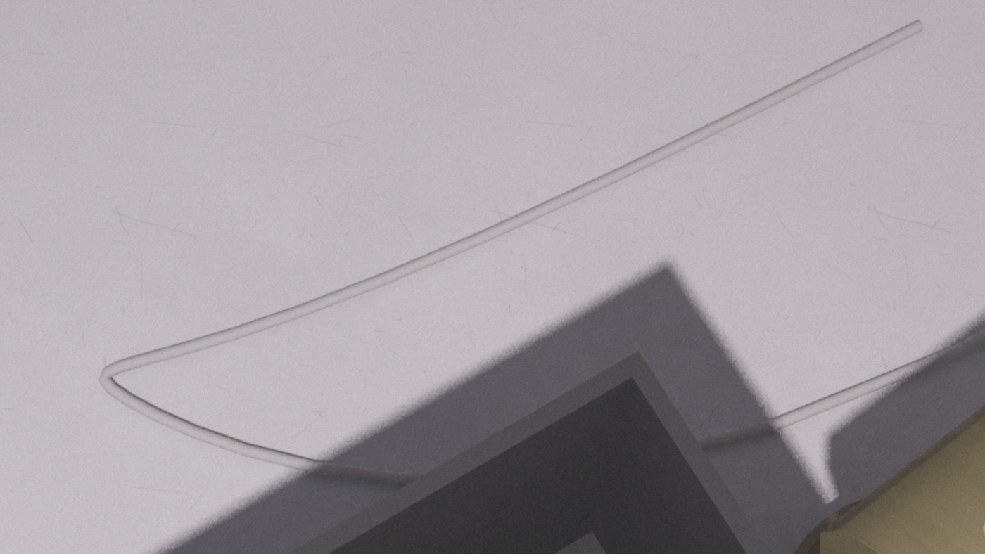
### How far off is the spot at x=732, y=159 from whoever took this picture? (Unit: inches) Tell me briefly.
It's about 33.5 inches away.

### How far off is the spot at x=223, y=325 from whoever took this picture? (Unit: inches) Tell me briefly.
It's about 32.4 inches away.

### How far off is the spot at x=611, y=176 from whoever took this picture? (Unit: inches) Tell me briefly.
It's about 33.1 inches away.

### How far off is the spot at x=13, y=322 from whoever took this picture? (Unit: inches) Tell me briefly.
It's about 32.4 inches away.

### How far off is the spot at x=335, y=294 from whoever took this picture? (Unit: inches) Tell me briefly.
It's about 32.4 inches away.

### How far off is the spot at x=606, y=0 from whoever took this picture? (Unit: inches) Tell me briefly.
It's about 34.5 inches away.

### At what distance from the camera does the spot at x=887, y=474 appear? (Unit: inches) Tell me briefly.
About 31.7 inches.

